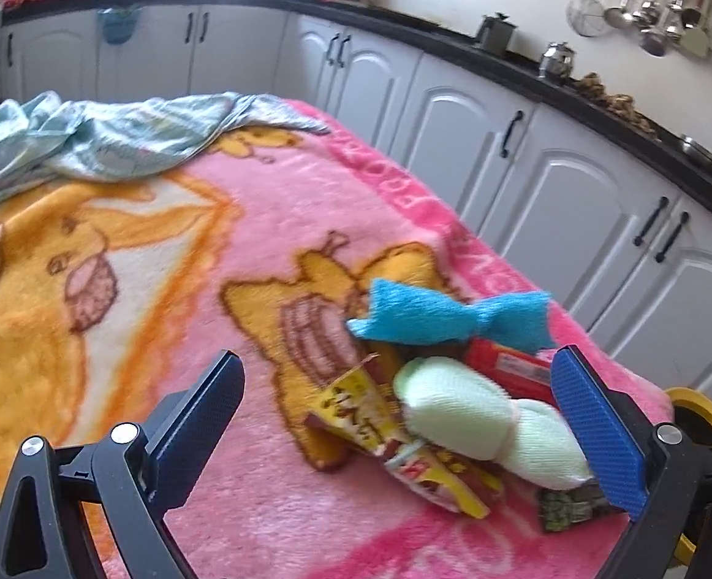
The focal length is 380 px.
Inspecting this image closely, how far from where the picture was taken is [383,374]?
21.1 cm

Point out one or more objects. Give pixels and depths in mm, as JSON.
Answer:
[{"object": "yellow snack wrapper", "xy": [393, 438], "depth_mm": 203}]

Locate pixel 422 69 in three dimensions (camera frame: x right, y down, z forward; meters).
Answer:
(0.182, -0.630, 0.943)

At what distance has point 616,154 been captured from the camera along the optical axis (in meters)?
0.623

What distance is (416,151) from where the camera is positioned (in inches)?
41.91

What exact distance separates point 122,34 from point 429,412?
153.4cm

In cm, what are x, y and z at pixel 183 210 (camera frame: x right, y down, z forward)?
(-17.1, -7.3, 33.8)

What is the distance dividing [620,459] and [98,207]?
417mm

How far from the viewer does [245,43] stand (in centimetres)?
132.4

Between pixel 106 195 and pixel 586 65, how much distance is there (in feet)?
4.752

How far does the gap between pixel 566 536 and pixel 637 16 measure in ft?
4.746

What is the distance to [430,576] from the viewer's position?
16.0cm

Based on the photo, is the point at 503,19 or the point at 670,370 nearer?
the point at 670,370

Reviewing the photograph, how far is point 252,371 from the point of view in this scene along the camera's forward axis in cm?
23.7

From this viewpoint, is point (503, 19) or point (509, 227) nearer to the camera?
point (509, 227)

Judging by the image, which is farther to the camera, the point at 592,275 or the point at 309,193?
the point at 592,275

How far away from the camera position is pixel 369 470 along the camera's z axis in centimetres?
20.5

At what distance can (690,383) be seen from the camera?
0.600m
